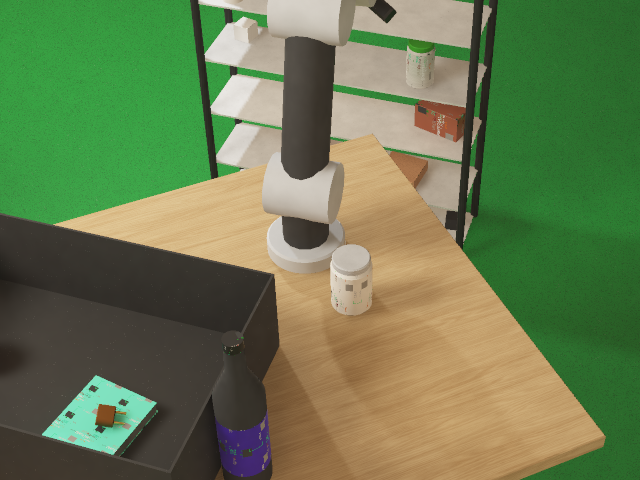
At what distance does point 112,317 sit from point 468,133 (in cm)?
122.1

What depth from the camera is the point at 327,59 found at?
71.87 inches

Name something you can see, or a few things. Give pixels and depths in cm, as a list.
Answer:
- jar (351, 279): 187.3 cm

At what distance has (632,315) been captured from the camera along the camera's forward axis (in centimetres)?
296.8

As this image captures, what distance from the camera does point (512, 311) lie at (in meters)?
2.990

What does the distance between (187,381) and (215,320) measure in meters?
0.121

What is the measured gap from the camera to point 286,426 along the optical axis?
1766 mm

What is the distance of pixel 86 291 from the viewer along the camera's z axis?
1963mm

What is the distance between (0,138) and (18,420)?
200.3cm

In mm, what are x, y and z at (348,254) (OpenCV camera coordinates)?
(48, 25, 1890)

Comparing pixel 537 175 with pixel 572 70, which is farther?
pixel 572 70

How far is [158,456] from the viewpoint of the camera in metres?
1.726

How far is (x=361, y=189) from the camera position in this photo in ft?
7.175

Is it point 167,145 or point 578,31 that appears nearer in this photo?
point 167,145

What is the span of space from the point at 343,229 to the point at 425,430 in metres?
0.455

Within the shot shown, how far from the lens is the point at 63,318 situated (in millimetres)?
1947

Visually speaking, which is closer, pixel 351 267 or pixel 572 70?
pixel 351 267

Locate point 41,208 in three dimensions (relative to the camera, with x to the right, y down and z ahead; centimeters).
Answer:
(-83.6, -9.4, 334.9)
